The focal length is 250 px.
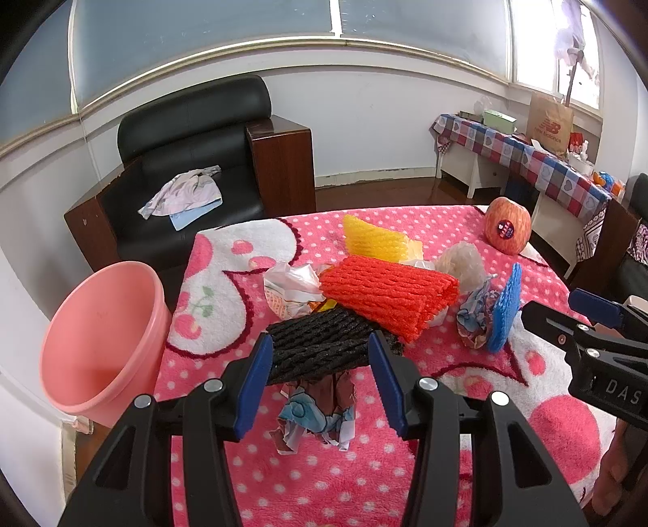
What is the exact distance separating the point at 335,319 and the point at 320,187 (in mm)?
1565

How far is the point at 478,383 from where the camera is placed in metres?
0.174

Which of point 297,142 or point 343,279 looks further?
point 297,142

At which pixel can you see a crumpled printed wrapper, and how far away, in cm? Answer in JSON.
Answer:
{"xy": [320, 414], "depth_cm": 13.9}

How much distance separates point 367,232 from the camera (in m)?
0.249

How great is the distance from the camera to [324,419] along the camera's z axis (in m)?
0.137

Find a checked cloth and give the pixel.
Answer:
(535,158)

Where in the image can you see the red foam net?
(389,296)

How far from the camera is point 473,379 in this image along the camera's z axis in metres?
0.178

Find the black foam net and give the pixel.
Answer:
[320, 345]

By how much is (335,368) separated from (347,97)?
1.567 metres

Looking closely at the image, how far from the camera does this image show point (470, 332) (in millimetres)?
205

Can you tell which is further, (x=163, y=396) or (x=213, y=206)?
(x=213, y=206)

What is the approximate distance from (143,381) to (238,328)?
11.7cm

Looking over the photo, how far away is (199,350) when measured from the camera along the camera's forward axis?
0.212 meters

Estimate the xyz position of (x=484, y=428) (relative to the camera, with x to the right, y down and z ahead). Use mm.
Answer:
(52, 49, 56)

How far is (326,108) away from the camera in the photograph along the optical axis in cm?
124.7

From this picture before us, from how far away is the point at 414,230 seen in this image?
334mm

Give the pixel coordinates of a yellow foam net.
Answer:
[375,239]

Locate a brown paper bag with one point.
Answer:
(551,122)

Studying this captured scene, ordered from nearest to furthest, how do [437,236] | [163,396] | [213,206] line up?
[163,396]
[437,236]
[213,206]

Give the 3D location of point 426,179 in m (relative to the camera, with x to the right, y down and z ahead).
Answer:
(0.812, -0.749, 1.734)

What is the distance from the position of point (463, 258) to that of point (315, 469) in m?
0.198
